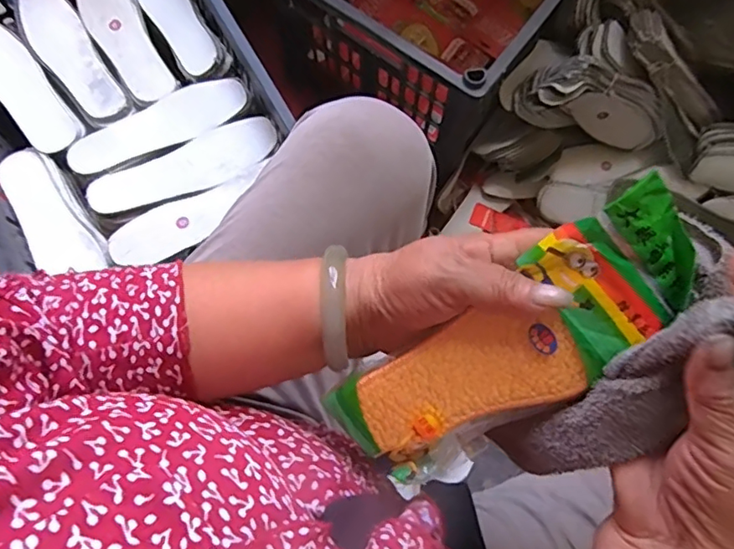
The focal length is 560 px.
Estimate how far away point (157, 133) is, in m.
0.683
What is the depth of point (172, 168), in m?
0.665
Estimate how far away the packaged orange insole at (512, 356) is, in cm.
30.4
